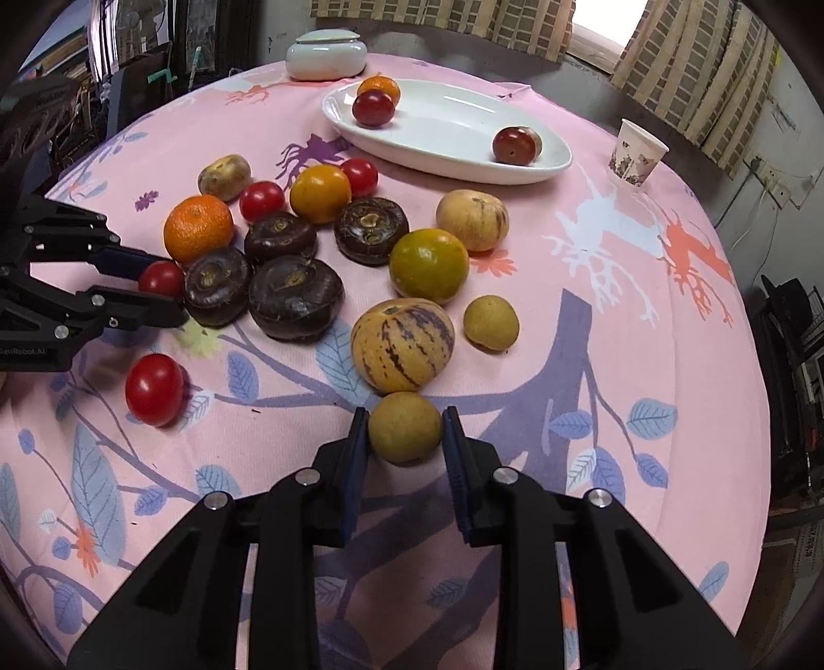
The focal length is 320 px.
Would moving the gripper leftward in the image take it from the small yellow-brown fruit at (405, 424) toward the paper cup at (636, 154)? no
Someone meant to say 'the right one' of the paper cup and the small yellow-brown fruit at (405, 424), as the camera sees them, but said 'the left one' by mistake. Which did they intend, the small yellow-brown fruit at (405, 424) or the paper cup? the paper cup
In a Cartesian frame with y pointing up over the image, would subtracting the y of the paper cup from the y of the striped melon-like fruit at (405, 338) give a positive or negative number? negative
